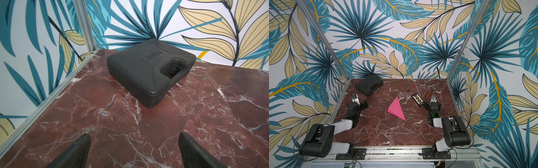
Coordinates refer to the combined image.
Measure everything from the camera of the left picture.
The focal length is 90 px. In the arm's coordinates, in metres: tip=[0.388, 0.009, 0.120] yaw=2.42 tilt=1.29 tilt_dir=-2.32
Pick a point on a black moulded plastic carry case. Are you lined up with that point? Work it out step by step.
Black moulded plastic carry case: at (150, 70)
Spot straight below the gripper: (129, 160)
Error right in the image ≈ 0.046 m
Error up in the image ≈ 0.167 m
Image right, in the arm's axes = (cos(yaw), sin(yaw)) = (cos(2.42), sin(2.42)) = (-0.751, 0.661)
Image up, in the arm's axes = (-sin(yaw), cos(yaw)) = (-0.661, -0.751)
Move = error right × image right + error up × image up = 0.046 × (-0.751, 0.661) + 0.167 × (-0.661, -0.751) = (-0.145, -0.095) m
Goal = tip + move = (0.388, 0.009) + (-0.145, -0.095) = (0.243, -0.086) m
Distance to move = √((-0.145)² + (-0.095)²) = 0.173 m
Lined up (within 0.02 m)? 0.173 ≥ 0.02, so no
